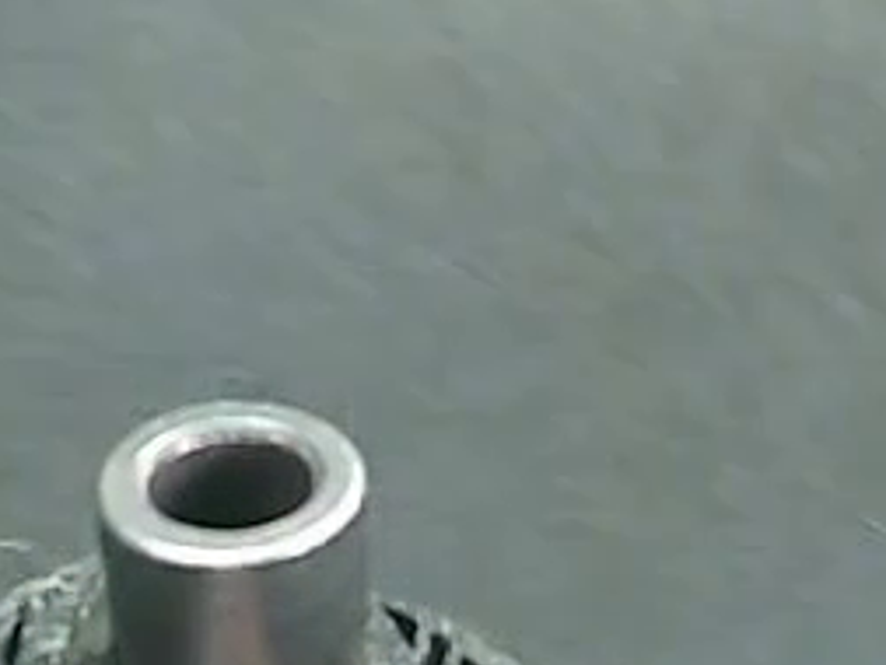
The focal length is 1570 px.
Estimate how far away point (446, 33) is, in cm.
22.9
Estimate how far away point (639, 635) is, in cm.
20.7
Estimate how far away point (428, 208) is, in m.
0.216
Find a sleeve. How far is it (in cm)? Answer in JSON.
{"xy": [229, 586], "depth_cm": 11.0}
